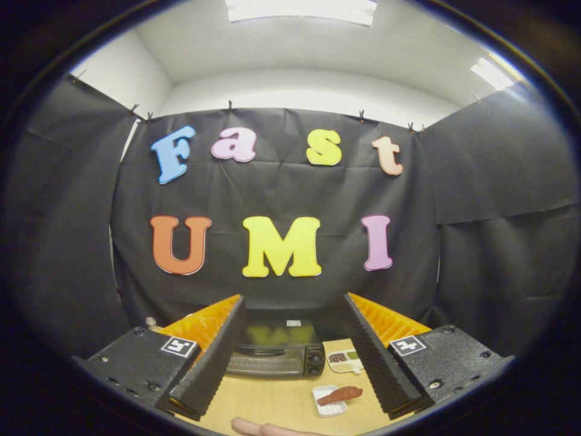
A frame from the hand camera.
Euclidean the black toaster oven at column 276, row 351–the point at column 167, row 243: 0.70 m
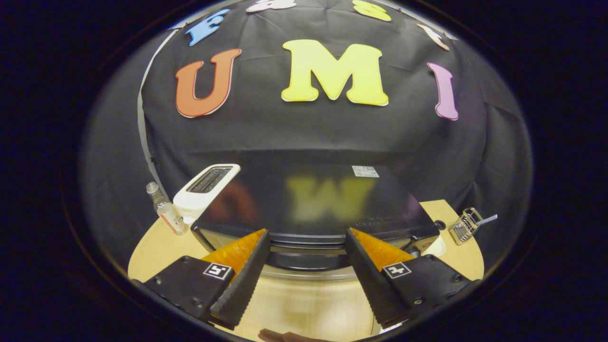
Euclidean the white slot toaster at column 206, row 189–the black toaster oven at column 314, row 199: 0.24 m
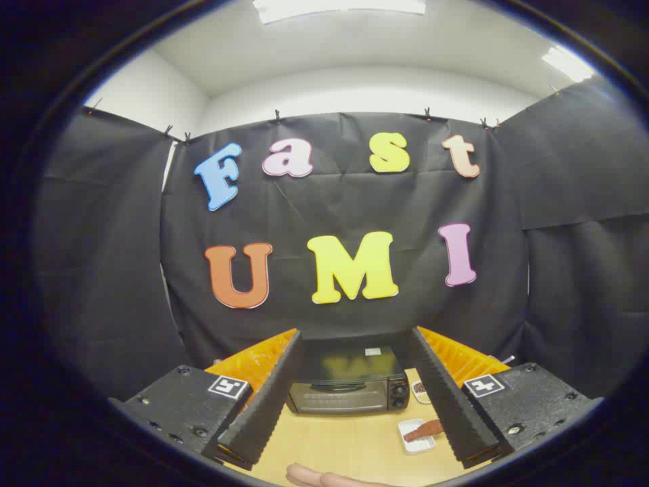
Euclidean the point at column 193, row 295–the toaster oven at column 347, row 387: 0.80 m
